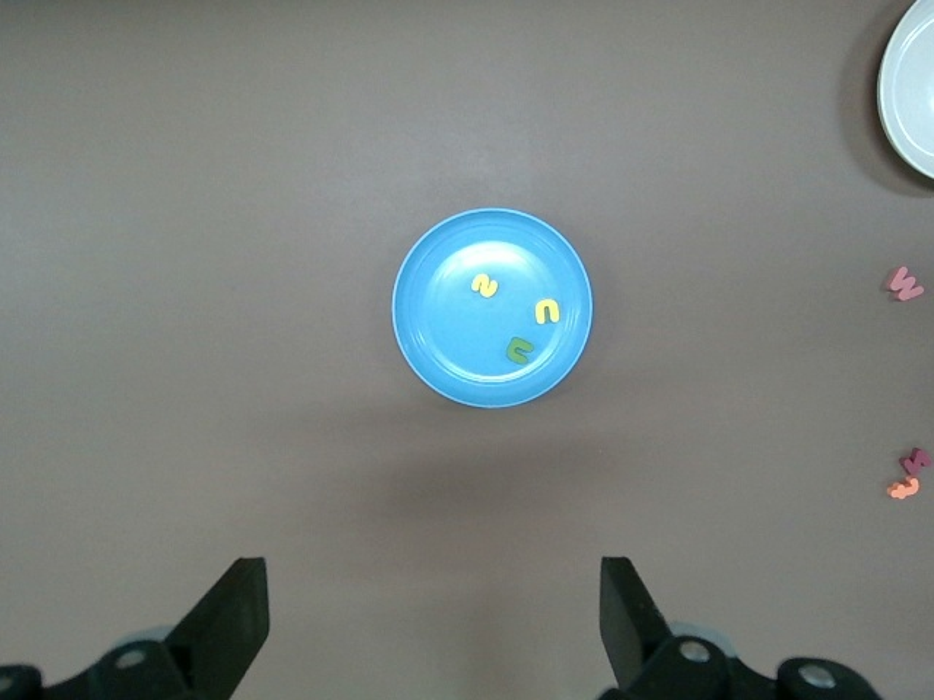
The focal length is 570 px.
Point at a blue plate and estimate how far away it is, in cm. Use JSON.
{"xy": [437, 337], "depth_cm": 57.8}
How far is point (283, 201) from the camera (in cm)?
56.5
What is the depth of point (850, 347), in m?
0.586
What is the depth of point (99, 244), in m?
0.572
